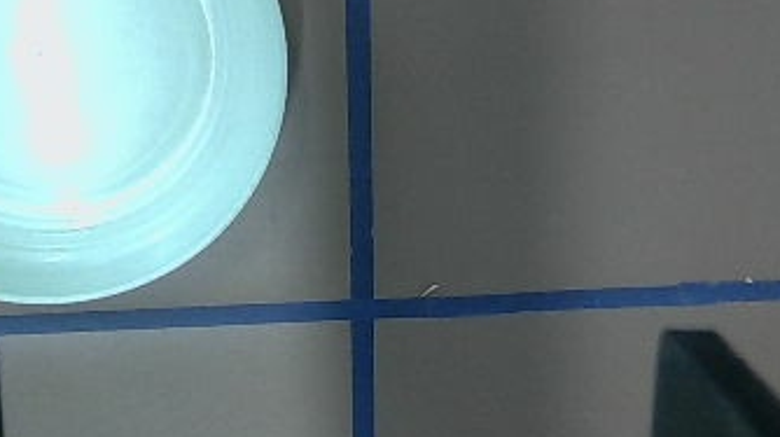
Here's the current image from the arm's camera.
Q1. Relative to the gripper, how far over to the left or right is the plate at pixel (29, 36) in inches? Return JSON. Count right as positive.
A1. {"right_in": -4.1}

Q2. Depth reading at the plate in inches? Return JSON.
A2. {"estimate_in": 16.8}

